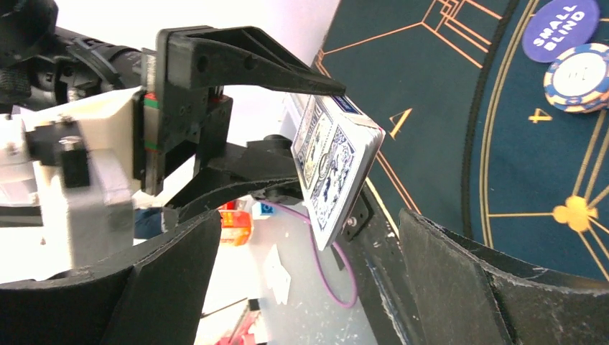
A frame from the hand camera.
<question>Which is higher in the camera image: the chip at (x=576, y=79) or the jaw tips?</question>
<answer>the chip at (x=576, y=79)</answer>
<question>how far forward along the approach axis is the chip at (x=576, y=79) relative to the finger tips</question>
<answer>10.6cm</answer>
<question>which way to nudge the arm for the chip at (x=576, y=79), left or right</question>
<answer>right</answer>
